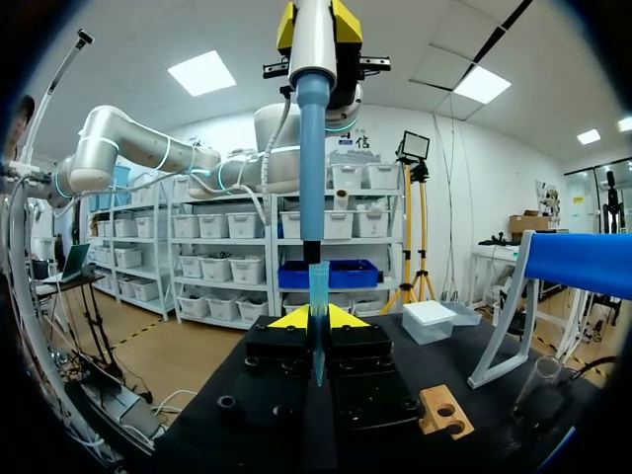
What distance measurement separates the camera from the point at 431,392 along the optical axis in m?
0.161

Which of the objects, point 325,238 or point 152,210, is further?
point 152,210

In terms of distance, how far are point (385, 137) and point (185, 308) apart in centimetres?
300.7

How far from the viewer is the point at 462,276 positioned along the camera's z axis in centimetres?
223.4

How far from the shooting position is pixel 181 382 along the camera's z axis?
0.907m

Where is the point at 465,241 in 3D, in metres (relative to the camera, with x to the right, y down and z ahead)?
(1.902, 0.143, 2.239)

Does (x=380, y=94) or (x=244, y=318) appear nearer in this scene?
(x=244, y=318)

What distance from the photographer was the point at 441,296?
222.1 centimetres

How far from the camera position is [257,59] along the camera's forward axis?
56.46 inches

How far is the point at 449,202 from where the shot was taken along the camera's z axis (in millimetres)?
2246

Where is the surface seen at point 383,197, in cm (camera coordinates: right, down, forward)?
(51.6, -26.3, 162.4)

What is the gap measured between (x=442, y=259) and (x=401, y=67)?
2.238 meters

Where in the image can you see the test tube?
[318,350]

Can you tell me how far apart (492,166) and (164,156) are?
3.613 meters

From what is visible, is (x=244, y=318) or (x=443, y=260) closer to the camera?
(x=244, y=318)

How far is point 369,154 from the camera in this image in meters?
2.274

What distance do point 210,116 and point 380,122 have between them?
229.3cm

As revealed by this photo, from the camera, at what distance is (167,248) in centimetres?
229.0
